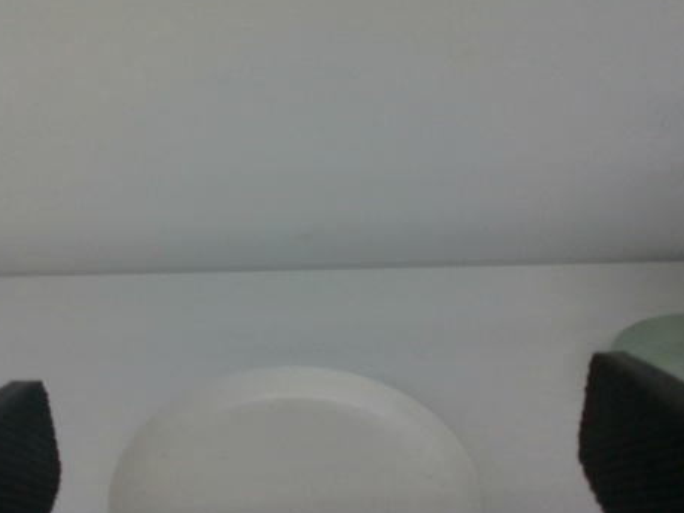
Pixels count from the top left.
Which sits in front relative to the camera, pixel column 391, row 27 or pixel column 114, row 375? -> Pixel column 114, row 375
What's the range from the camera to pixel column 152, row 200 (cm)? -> Around 61.4 cm
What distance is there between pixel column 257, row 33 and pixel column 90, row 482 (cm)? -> Around 37.2 cm
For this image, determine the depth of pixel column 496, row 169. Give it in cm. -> Around 64.7 cm
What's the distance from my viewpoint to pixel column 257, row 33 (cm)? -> Around 55.9 cm
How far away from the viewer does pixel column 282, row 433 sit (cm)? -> Around 41.2 cm
